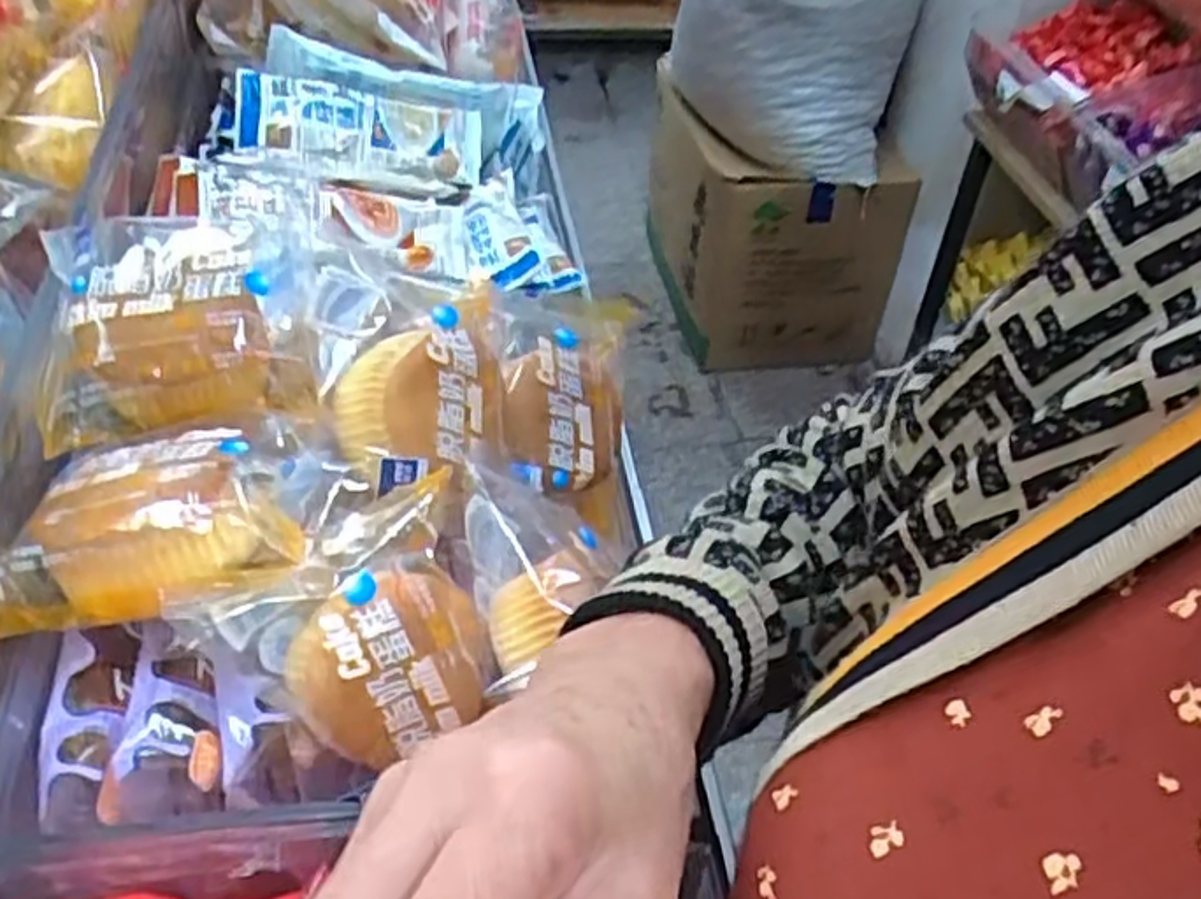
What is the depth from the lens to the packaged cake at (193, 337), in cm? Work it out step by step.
Edges: (50, 344), (316, 345)
Actual size parallel to the image plane ~ 11.3 cm
Size in pixels = sqrt((316 - 50)**2 + (345 - 344)**2) = 266 px
Focal length ~ 1050 px
Depth = focal length * actual size / size in pixels = 1050 * 11.3 / 266 = 44.6 cm
